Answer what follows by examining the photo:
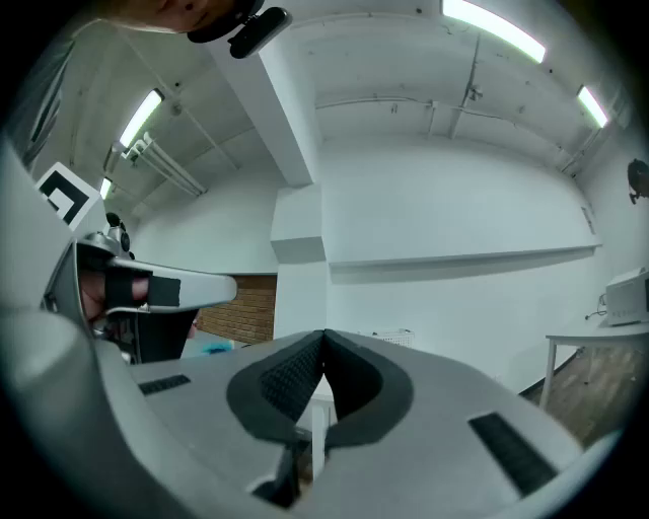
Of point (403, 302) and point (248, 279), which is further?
point (248, 279)

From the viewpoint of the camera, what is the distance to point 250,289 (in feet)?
4.667

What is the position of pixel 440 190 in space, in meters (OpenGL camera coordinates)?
(1.060, 0.623, -1.137)

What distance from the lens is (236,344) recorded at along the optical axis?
1.119 meters

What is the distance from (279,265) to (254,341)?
30.22 inches

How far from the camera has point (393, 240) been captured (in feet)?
3.584

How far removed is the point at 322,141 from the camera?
5.476 ft

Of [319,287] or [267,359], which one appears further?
[319,287]

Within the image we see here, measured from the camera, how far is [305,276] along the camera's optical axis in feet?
3.712

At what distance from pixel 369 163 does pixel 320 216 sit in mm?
889

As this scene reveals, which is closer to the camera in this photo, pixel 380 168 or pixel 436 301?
pixel 436 301

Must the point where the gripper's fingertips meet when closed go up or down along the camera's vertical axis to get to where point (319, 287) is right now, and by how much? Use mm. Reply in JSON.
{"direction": "down", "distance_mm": 155}

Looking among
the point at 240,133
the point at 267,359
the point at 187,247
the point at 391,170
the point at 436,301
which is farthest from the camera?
the point at 187,247

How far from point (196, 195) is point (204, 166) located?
504 millimetres

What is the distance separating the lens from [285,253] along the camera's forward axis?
1.160 m

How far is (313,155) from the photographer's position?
124.7 cm

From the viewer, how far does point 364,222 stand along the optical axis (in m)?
1.195

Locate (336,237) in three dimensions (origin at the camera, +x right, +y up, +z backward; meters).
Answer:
(0.092, 0.163, -1.204)

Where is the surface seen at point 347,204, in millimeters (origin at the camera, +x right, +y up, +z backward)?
(199, 471, -1288)

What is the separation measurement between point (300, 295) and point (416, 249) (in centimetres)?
91.4

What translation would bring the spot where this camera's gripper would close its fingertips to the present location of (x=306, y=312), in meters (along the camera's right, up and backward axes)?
(-0.118, -0.331, -0.934)

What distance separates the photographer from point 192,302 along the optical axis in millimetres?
85

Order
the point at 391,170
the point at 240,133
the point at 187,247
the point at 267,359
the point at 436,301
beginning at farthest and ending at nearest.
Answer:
the point at 187,247
the point at 240,133
the point at 391,170
the point at 436,301
the point at 267,359

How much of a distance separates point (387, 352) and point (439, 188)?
1.639 metres

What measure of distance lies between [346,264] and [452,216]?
99.3 cm

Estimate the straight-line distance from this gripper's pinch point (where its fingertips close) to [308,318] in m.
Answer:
0.994

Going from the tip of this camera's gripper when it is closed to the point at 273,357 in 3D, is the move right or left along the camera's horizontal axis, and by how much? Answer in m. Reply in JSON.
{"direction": "left", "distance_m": 0.019}
